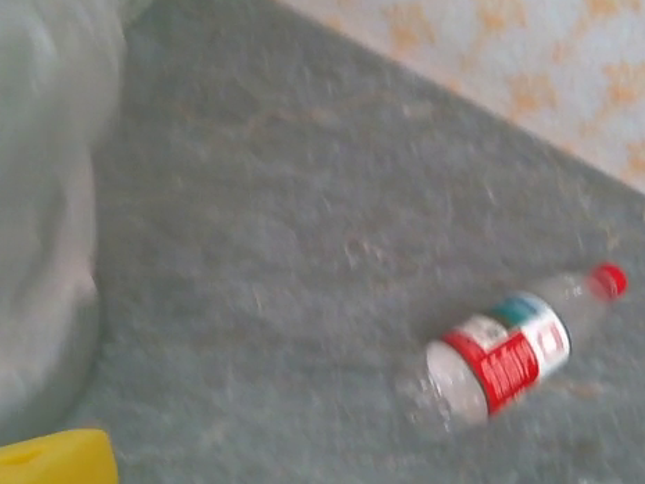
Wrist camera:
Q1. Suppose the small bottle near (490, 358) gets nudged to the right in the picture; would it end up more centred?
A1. No

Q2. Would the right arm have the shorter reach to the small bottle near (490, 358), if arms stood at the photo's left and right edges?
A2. Yes

